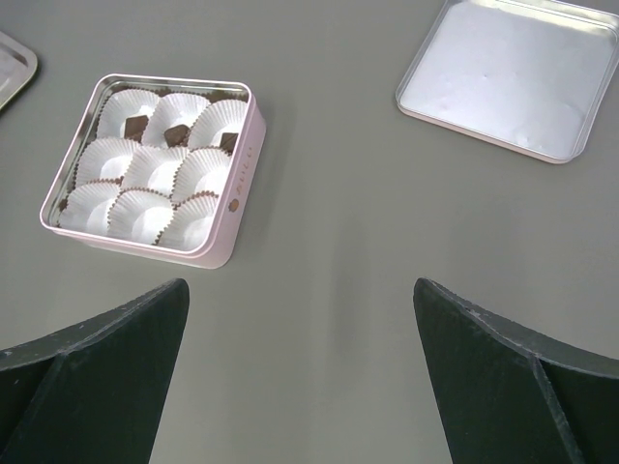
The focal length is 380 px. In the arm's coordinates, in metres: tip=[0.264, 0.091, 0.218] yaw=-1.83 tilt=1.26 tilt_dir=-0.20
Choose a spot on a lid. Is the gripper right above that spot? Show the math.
Lid: at (510, 72)
Going straight down, the gripper lands at: (341, 341)
Error right in the picture ≈ 0.185 m
Error up in the picture ≈ 0.265 m
Picture right, in the arm's axes = (cos(yaw), sin(yaw)) = (cos(-1.83), sin(-1.83)) = (-0.256, -0.967)
Picture up, in the arm's axes = (-sin(yaw), cos(yaw)) = (0.967, -0.256)
Move = error right × picture right + error up × picture up = 0.185 × (-0.256, -0.967) + 0.265 × (0.967, -0.256) = (0.209, -0.247) m
Goal = tip + move = (0.264, 0.091) + (0.209, -0.247) = (0.473, -0.156) m
Length of the move = √(0.209² + (-0.247)²) = 0.324 m
Lined up (within 0.02 m)? 0.324 ≥ 0.02, so no
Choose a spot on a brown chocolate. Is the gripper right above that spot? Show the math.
Brown chocolate: at (175, 135)
Going straight down, the gripper lands at: (341, 341)
Error right in the picture ≈ -0.172 m
Error up in the picture ≈ 0.217 m
Picture right, in the arm's axes = (cos(yaw), sin(yaw)) = (cos(-1.83), sin(-1.83)) = (-0.256, -0.967)
Picture up, in the arm's axes = (-sin(yaw), cos(yaw)) = (0.967, -0.256)
Move = error right × picture right + error up × picture up = -0.172 × (-0.256, -0.967) + 0.217 × (0.967, -0.256) = (0.254, 0.111) m
Goal = tip + move = (0.264, 0.091) + (0.254, 0.111) = (0.518, 0.202) m
Length of the move = √(0.254² + 0.111²) = 0.277 m
Lined up (within 0.02 m)? 0.277 ≥ 0.02, so no
